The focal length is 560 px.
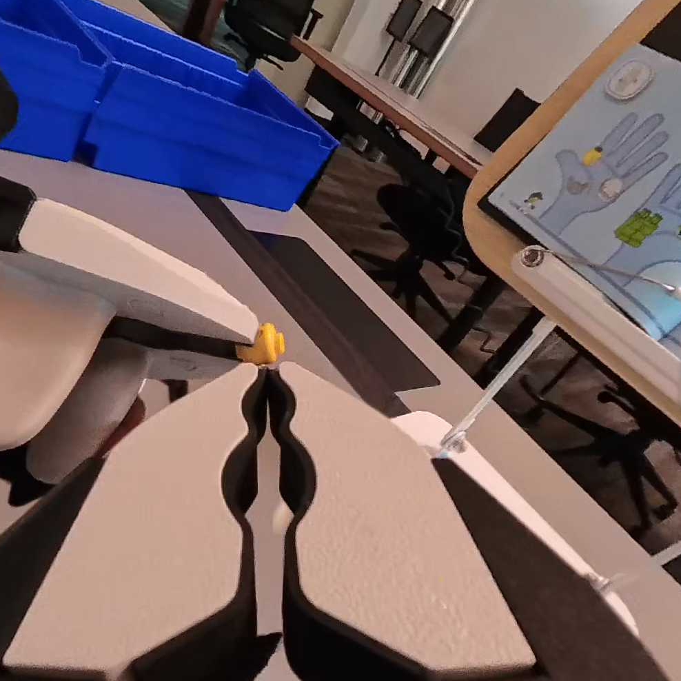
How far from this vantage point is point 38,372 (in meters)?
0.116

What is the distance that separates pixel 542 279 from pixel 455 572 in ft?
0.937

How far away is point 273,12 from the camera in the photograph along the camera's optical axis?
4.042 meters

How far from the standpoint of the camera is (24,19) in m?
0.580

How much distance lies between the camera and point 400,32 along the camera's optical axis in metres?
5.146

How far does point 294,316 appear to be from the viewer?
20.53 inches

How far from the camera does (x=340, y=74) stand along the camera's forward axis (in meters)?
2.079

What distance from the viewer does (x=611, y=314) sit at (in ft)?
1.038

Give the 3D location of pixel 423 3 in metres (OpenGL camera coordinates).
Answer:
(0.647, 2.845, -5.311)

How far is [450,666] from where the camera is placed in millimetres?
62

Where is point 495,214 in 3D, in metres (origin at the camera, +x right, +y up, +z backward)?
(0.092, 0.075, -0.373)

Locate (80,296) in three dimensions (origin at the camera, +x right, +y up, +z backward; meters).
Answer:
(-0.061, 0.010, -0.124)

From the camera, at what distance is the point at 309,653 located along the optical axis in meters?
0.068

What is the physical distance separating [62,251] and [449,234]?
1.984m
